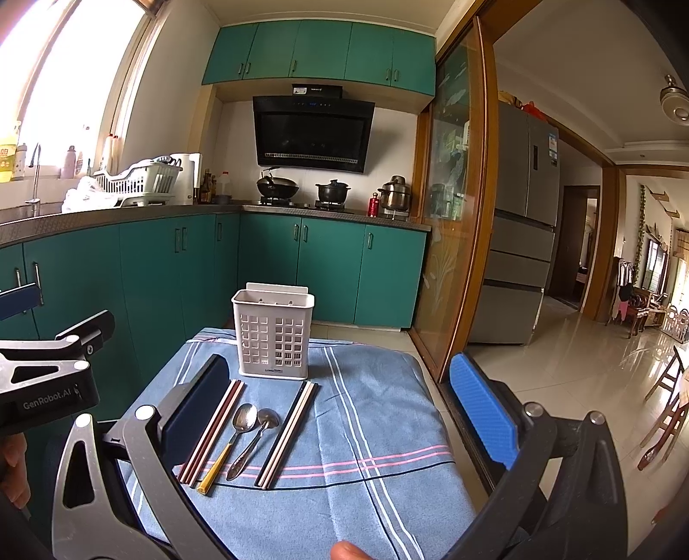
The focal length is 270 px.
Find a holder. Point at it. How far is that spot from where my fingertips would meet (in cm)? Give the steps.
Where the fingertips would meet: at (343, 352), depth ~ 12.9 cm
Holder: at (274, 334), depth ~ 45.7 cm
Ahead = object depth - fingertip depth = 45.7 - 12.9 = 32.8 cm
Right of the fingertips ~ -12.1 cm
Down from the fingertips ~ 6.1 cm
Straight-line distance = sqrt(ahead**2 + right**2 + down**2) = sqrt(32.8**2 + (-12.1)**2 + 6.1**2) = 35.5 cm
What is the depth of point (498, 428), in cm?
6.9
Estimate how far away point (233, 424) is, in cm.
34.3
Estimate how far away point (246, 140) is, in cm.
199.0
